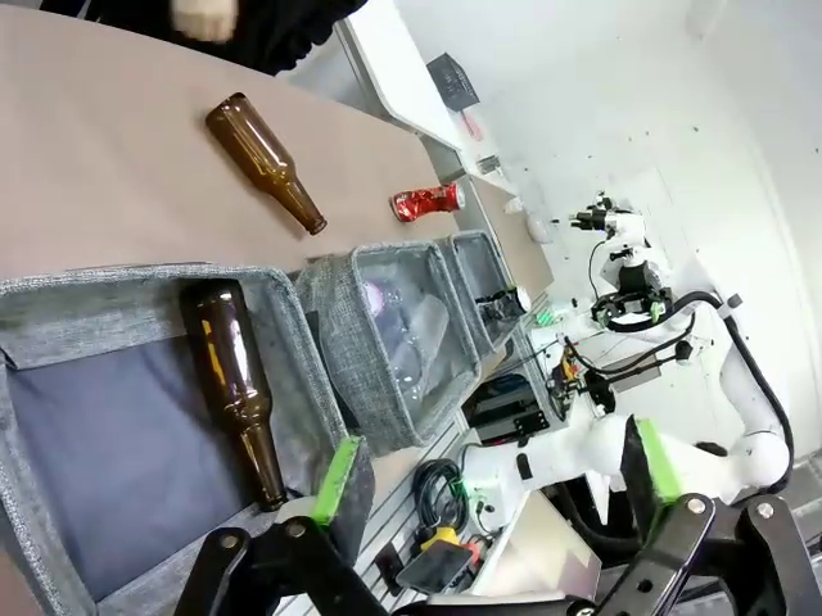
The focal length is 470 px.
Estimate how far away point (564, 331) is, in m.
2.012
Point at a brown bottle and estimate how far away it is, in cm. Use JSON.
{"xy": [234, 386], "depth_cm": 34.3}
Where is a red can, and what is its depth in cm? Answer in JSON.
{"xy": [427, 200], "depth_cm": 81.3}
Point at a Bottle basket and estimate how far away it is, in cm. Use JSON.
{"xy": [77, 315], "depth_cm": 26.7}
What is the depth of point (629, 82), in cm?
277.7
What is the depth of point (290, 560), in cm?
8.8
